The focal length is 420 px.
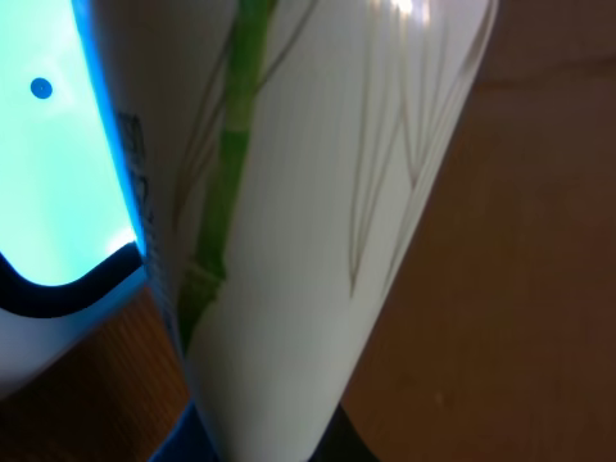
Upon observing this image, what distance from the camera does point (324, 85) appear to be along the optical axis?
56mm

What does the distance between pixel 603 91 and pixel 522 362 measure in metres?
0.144

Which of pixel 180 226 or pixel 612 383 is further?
pixel 612 383

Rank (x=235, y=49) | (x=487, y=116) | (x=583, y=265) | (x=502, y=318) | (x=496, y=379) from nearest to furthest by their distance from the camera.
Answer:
(x=235, y=49) → (x=487, y=116) → (x=583, y=265) → (x=502, y=318) → (x=496, y=379)

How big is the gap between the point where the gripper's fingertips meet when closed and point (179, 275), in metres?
0.043

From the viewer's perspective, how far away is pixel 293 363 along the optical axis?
66 mm

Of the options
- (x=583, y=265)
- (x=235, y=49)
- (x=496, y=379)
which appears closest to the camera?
(x=235, y=49)

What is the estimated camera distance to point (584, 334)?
214mm

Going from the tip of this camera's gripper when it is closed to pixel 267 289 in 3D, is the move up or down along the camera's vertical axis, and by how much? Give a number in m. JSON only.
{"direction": "up", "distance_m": 0.026}

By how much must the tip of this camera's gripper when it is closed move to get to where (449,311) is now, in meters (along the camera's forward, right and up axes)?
(0.138, 0.086, -0.009)

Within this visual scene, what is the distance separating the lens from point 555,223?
7.42 inches

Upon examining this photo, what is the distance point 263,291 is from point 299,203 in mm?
14

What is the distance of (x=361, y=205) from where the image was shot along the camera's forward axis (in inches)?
2.54

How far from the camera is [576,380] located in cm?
23.2

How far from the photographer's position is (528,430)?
0.265 m

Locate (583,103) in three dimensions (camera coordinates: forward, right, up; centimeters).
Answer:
(16.0, 9.9, 4.6)

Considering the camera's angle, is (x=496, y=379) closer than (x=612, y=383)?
No

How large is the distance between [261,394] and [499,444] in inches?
10.65

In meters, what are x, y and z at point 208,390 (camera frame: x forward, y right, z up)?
(0.067, -0.016, -0.026)

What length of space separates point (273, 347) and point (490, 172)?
0.151 metres

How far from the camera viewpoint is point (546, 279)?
0.671 feet

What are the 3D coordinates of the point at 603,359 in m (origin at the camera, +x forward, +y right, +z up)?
(0.219, 0.144, -0.063)

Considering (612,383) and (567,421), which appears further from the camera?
(567,421)

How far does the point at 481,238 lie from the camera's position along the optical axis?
0.665ft

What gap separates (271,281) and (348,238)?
1.4cm

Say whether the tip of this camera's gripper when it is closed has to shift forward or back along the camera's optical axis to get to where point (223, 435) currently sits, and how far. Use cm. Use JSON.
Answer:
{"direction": "back", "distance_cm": 3.4}

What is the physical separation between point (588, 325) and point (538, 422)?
0.083 m
